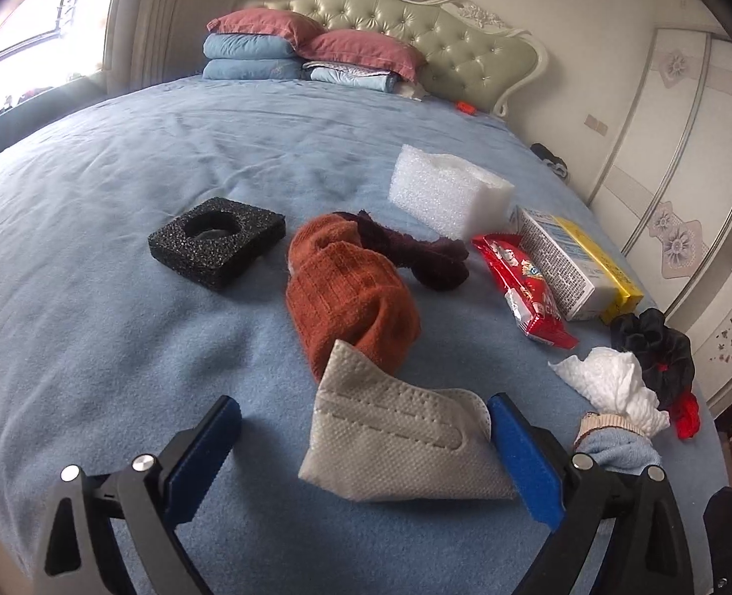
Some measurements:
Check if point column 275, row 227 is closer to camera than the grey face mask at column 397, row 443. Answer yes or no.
no
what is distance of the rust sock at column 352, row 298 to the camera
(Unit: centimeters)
~10.4 centimeters
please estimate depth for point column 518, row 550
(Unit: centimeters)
~7.9 centimeters
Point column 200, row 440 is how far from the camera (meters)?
~0.075 meters
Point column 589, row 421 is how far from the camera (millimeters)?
~119 millimeters
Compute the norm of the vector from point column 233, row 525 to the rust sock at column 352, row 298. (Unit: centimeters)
~9.1 centimeters
